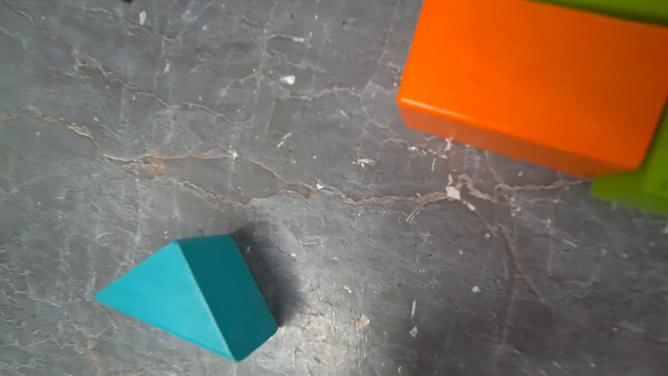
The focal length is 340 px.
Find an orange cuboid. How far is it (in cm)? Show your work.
Position in the image: (545, 84)
Endpoints: (411, 49), (661, 111)
Apparent span = √((661 - 411)² + (111 - 49)²) = 258 px
True span ≈ 6.3 cm
Depth = focal length × true span / apparent span = 340 × 6.3 / 258 = 8.3 cm
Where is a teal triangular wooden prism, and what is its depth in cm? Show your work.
Position in the image: (190, 291)
Endpoints: (154, 254), (225, 357)
Apparent span = √((225 - 154)² + (357 - 254)²) = 125 px
True span ≈ 3.8 cm
Depth = focal length × true span / apparent span = 340 × 3.8 / 125 = 10.3 cm
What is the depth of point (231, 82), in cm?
13.4
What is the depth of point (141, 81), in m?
0.143
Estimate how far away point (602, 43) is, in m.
0.083
